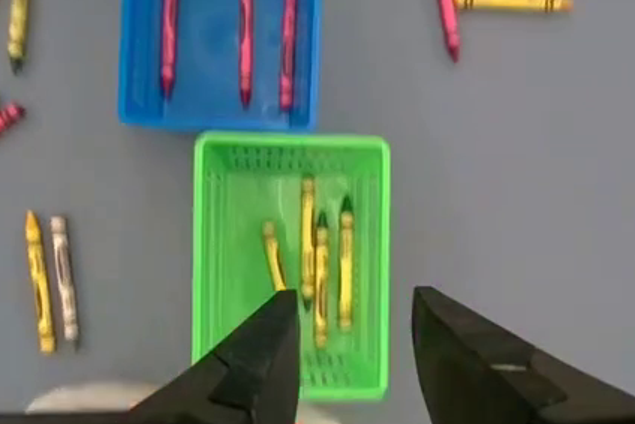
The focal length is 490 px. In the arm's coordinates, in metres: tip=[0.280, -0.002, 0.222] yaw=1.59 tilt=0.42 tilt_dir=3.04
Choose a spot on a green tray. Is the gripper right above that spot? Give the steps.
Green tray: at (291, 259)
Going straight down, the gripper lands at: (303, 281)
Offset right in the image ≈ -0.009 m
Offset up in the image ≈ 0.015 m
Image right, in the arm's axes = (cos(yaw), sin(yaw)) = (cos(1.59), sin(1.59)) = (-0.019, 1.000)
Image up, in the arm's axes = (-sin(yaw), cos(yaw)) = (-1.000, -0.019)
Move = offset right * image right + offset up * image up = -0.009 * (-0.019, 1.000) + 0.015 * (-1.000, -0.019) = (-0.015, -0.009) m
New position = tip + move = (0.280, -0.002) + (-0.015, -0.009) = (0.265, -0.011) m
Length of the move = sqrt((-0.015)^2 + (-0.009)^2) = 0.017 m
Lined up (within 0.02 m)? 0.017 < 0.02, so yes
